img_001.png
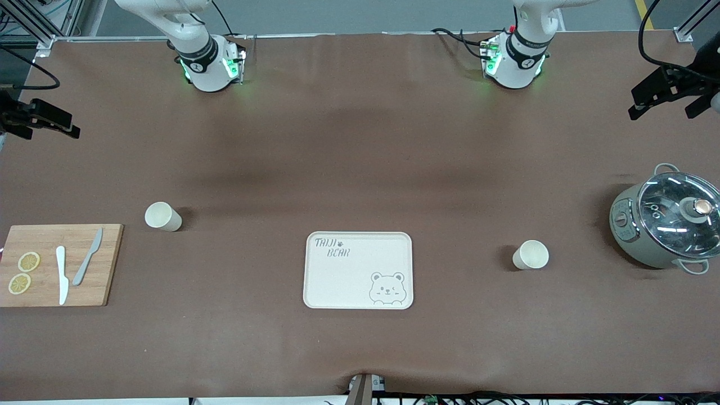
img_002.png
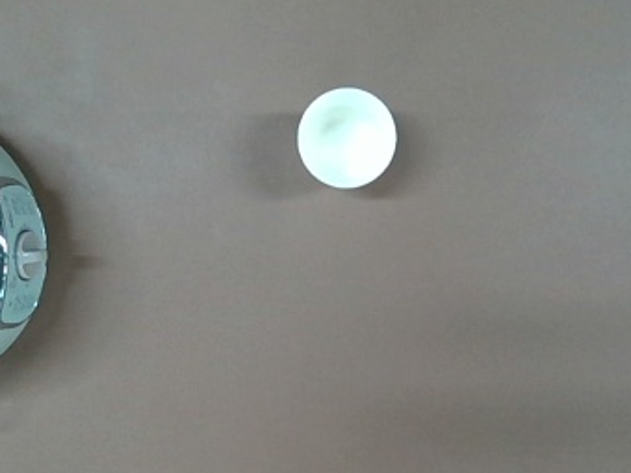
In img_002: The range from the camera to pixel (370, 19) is 0.66 m.
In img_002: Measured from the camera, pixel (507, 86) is 0.66 m away.
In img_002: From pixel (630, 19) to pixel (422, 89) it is 0.19 m.
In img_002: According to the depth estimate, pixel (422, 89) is 0.66 m from the camera.
